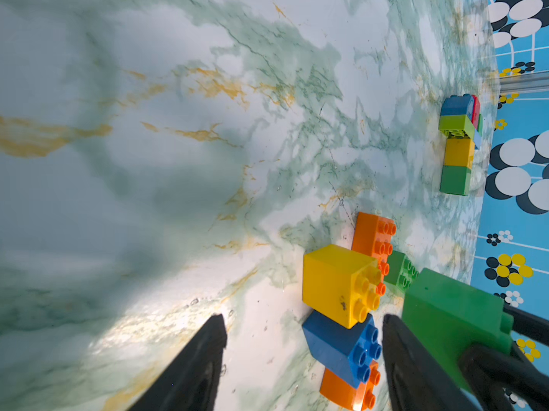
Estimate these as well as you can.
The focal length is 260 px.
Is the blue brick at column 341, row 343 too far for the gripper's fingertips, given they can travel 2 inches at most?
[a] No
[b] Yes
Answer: b
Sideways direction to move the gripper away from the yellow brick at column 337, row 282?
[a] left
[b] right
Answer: a
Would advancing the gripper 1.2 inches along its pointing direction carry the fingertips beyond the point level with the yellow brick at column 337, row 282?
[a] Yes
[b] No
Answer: b
